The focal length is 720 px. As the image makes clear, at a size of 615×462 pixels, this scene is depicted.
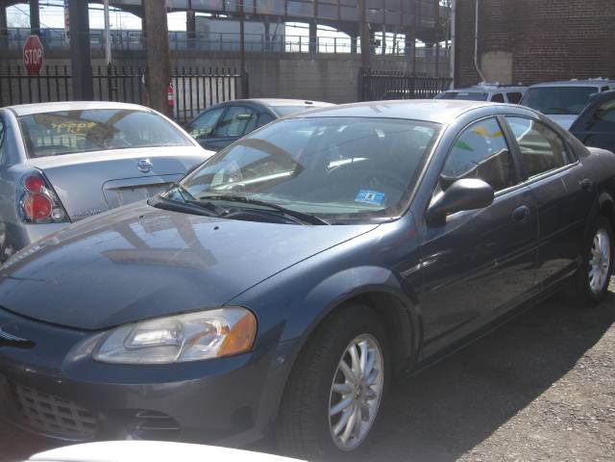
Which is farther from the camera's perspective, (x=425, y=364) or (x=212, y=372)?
(x=425, y=364)

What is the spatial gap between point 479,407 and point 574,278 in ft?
5.78

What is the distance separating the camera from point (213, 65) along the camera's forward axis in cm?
3722

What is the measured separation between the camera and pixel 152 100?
39.0ft

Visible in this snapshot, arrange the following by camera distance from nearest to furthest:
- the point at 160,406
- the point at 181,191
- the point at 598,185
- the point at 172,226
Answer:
the point at 160,406 → the point at 172,226 → the point at 181,191 → the point at 598,185

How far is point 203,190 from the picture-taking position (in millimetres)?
4125

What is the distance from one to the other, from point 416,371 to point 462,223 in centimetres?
80

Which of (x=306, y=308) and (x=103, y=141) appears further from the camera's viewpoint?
(x=103, y=141)

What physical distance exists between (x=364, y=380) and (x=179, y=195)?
164 centimetres

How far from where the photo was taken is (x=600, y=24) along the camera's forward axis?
19531 millimetres

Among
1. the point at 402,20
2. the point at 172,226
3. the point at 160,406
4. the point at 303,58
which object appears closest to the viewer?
the point at 160,406

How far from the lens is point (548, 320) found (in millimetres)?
5215

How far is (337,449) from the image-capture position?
3.00 m

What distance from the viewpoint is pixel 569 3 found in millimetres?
19906

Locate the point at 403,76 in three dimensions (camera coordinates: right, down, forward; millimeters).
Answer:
(2846, -4591, 21500)

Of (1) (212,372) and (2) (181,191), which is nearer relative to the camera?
(1) (212,372)

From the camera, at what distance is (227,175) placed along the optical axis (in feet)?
13.9

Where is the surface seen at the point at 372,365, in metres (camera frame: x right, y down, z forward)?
(0.29, 0.60, 3.22)

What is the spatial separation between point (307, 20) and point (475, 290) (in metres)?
47.6

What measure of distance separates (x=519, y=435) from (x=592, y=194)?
7.45 feet

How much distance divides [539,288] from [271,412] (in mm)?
2444

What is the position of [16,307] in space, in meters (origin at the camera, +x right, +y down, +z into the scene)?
(-1.22, 0.32, 3.03)

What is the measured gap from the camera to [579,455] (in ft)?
10.9
